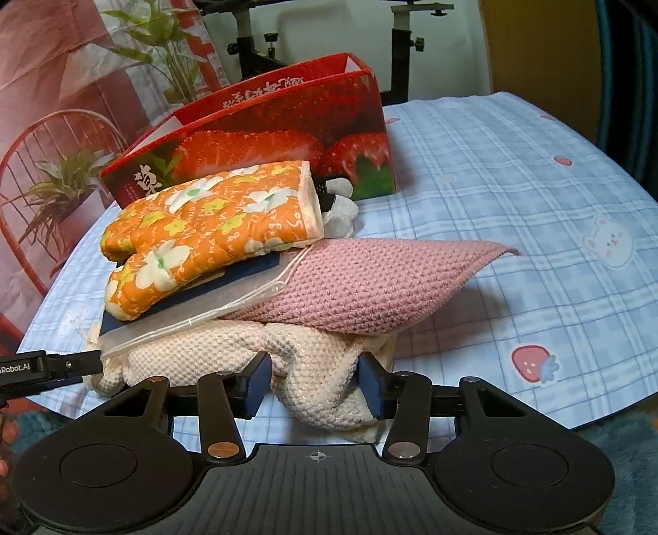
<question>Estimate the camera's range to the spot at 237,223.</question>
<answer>It's 178 mm away.</answer>
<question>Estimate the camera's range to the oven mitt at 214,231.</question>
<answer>It's 181 mm away.</answer>
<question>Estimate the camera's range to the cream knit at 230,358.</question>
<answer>It's 148 mm away.</answer>
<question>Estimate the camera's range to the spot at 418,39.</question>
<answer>It's 696 mm away.</answer>
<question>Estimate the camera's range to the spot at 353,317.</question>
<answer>It's 146 mm away.</answer>
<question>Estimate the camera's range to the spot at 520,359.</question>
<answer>It's 145 mm away.</answer>
